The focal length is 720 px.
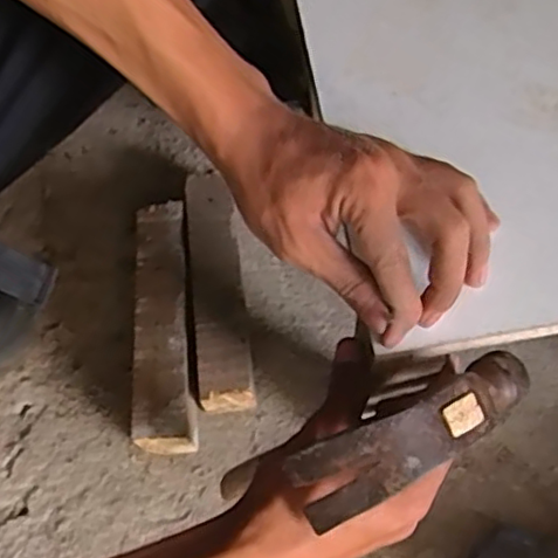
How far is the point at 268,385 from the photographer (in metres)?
0.564

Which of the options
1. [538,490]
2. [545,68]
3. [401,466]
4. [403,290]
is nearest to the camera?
[401,466]

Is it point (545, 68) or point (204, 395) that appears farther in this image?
point (204, 395)

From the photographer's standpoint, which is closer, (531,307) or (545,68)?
(531,307)

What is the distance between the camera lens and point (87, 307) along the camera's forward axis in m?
0.612

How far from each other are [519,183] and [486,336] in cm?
9.2

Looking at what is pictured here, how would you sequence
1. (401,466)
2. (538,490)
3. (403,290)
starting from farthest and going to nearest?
(538,490) → (403,290) → (401,466)

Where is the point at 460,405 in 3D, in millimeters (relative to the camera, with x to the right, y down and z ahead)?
(80, 56, 312)

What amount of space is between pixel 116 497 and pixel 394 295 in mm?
309

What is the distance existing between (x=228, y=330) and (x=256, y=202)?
0.727 ft

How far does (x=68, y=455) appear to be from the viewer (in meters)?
0.548

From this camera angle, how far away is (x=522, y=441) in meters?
0.533

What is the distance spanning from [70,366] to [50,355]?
0.020m

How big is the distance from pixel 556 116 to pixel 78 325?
15.84 inches

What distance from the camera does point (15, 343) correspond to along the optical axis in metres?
0.557

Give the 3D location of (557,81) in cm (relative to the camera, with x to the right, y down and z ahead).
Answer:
(16.0, -11.3, 40.8)

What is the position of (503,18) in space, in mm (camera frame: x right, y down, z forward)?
(137, -158, 435)

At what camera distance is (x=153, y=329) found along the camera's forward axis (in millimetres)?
546

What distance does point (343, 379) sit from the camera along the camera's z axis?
14.79 inches

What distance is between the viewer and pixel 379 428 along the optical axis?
29.7 cm

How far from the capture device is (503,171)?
0.385 meters

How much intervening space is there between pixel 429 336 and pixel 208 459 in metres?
0.255

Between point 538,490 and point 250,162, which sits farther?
point 538,490
